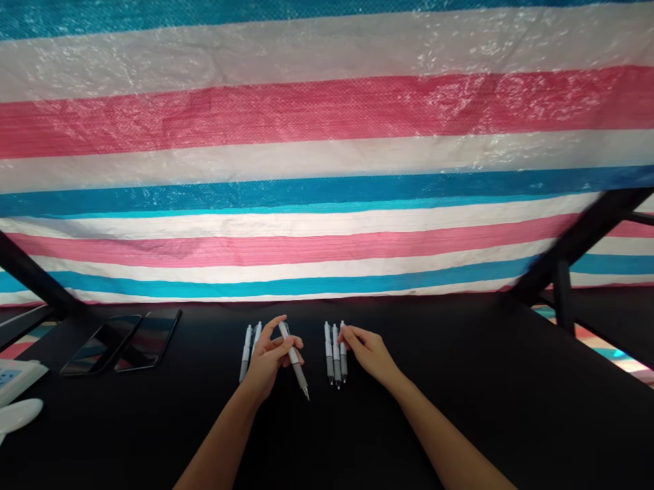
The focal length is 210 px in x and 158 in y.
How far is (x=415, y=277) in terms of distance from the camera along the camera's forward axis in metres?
0.500

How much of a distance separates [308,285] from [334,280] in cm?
5.5

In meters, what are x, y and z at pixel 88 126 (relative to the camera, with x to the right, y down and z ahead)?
(-0.289, -0.191, 0.220)

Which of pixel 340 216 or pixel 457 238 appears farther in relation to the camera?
pixel 457 238

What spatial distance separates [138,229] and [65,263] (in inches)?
9.24

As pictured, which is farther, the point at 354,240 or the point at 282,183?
the point at 354,240

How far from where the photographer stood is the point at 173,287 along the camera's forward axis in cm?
41.1

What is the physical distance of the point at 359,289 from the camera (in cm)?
48.7

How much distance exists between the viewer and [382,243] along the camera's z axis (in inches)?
16.17

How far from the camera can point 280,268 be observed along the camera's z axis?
396 millimetres

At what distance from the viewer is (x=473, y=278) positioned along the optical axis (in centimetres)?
56.7

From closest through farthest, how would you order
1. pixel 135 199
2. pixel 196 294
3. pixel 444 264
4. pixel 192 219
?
1. pixel 135 199
2. pixel 192 219
3. pixel 196 294
4. pixel 444 264

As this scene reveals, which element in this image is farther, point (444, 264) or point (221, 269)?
point (444, 264)

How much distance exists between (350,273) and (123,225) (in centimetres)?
44.0

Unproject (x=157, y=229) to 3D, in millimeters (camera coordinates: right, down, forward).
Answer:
(-305, -36, 344)

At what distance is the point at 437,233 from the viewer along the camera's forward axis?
412mm

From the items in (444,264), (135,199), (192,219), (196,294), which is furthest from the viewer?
(444,264)

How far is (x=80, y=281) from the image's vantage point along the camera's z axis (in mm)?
416

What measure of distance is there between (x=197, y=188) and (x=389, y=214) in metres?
0.298

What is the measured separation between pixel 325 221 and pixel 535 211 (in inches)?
14.64

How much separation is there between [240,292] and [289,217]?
24.6 cm

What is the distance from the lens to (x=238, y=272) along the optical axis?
1.275 ft

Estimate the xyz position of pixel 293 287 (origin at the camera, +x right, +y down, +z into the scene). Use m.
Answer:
(-0.072, 0.120, 0.447)
